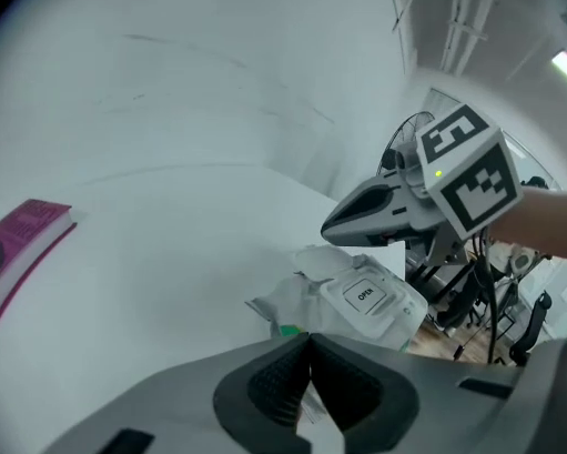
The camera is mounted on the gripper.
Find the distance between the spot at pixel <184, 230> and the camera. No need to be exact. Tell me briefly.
0.25 m, roughly.
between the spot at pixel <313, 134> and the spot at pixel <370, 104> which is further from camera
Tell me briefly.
I think the spot at pixel <370, 104>.
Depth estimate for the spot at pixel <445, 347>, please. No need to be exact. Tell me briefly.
Estimated at 0.89 m.
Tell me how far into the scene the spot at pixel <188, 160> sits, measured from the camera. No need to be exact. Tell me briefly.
Its depth is about 0.48 m.
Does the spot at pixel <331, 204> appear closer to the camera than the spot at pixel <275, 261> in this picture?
no
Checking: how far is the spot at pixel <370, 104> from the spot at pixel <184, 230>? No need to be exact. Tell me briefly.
Looks like 1.66 m.
